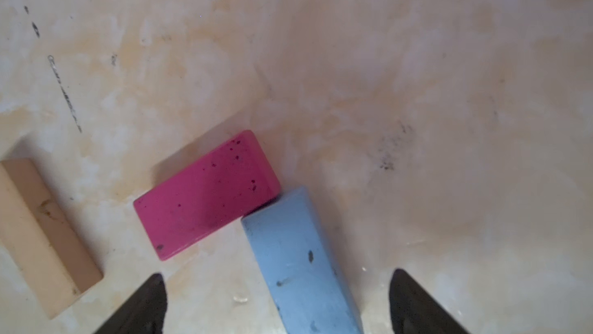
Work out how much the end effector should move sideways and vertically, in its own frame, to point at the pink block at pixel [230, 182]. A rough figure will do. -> left: 2 centimeters, then up: 2 centimeters
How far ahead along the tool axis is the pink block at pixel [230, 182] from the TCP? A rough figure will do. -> 3 centimeters
